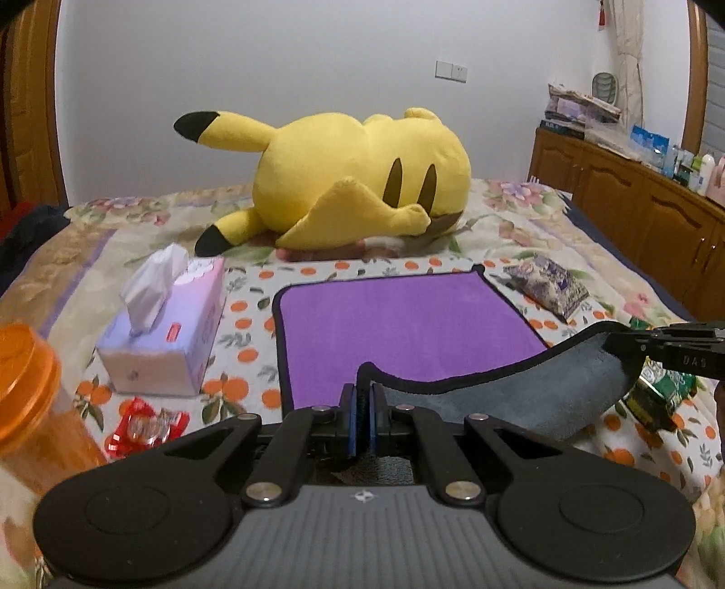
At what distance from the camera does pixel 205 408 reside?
10.03 inches

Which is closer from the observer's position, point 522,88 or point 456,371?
point 456,371

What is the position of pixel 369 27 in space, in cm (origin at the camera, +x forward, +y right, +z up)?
(112.0, 1.9, 129.7)

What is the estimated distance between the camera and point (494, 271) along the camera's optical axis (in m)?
0.501

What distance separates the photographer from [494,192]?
0.898 metres

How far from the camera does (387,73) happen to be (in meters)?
1.279

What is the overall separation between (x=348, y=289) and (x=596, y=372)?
29.3 cm

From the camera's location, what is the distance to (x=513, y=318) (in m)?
0.394

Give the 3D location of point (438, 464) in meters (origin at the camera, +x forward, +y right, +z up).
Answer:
(0.069, 0.016, -0.033)

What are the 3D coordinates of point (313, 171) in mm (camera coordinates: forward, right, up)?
(468, -78, 211)

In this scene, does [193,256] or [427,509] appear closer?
[427,509]

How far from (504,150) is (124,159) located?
199.3 cm

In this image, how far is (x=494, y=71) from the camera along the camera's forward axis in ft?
4.375

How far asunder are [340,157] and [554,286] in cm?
36.9

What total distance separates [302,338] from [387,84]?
147.9cm

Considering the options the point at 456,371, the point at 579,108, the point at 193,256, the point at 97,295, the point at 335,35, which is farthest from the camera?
the point at 579,108

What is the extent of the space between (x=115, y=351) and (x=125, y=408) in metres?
0.056

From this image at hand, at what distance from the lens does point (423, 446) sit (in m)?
0.077

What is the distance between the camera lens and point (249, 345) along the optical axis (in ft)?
1.063

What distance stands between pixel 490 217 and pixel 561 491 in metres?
0.787

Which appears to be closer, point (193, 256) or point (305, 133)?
point (305, 133)

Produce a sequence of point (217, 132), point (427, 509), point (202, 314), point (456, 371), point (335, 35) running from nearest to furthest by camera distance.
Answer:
point (427, 509) < point (202, 314) < point (456, 371) < point (217, 132) < point (335, 35)

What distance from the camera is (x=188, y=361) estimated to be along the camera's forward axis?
240 millimetres
